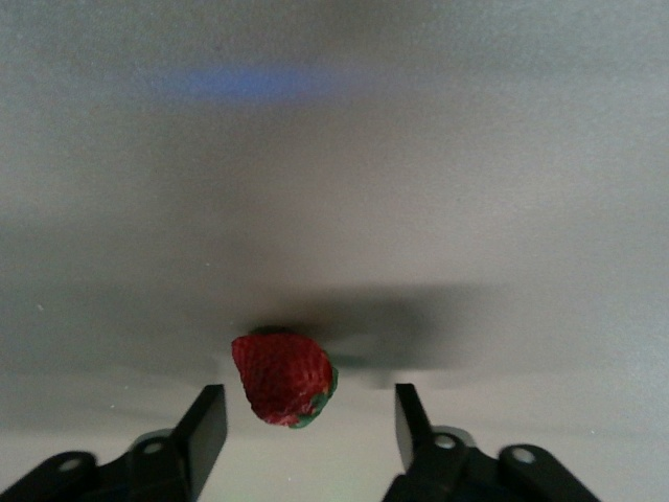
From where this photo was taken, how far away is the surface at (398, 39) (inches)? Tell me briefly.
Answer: The surface at (398, 39) is at a depth of 3.6 inches.
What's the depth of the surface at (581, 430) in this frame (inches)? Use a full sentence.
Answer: In this image, the depth of the surface at (581, 430) is roughly 7.5 inches.
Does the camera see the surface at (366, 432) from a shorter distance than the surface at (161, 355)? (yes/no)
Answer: No.
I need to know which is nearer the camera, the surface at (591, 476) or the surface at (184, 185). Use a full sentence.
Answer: Of the surface at (591, 476) and the surface at (184, 185), the camera is closer to the surface at (184, 185).
